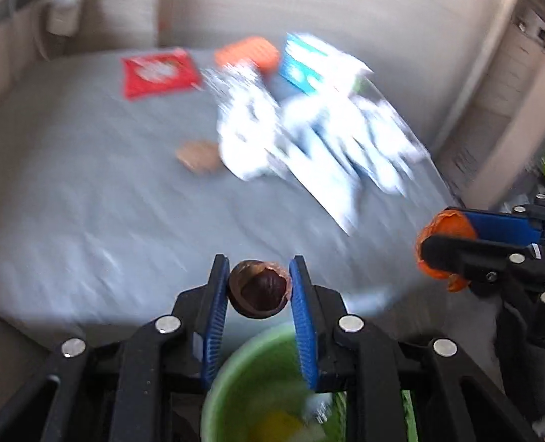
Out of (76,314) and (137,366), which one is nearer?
(137,366)

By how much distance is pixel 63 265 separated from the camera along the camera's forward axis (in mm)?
184

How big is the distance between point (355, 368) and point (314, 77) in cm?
35.4

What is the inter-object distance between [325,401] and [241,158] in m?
0.475

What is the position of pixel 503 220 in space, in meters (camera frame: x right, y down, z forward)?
(0.118, 0.002, 0.128)

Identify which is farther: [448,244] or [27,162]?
[27,162]

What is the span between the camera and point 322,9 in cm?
46.6

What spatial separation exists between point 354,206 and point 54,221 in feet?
0.824

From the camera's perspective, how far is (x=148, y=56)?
37.2 cm

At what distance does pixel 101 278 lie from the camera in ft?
0.616

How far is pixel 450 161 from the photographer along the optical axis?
1.731 metres

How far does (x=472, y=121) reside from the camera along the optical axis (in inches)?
85.78

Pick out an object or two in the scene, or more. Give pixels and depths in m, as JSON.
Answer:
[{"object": "small tan scrap", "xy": [199, 155], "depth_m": 0.242}, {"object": "orange peel", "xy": [439, 226], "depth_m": 0.143}, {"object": "orange wrapper", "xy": [247, 53], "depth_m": 0.367}, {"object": "blue-and-white carton", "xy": [313, 66], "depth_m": 0.346}, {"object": "red flat packet", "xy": [158, 72], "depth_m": 0.342}]

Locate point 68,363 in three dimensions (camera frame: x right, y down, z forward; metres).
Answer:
(-0.051, 0.038, 0.061)

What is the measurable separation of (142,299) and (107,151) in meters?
0.147

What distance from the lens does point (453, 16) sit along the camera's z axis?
48.4 cm

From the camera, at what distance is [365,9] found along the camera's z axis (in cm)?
47.2

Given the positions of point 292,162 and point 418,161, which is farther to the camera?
point 418,161
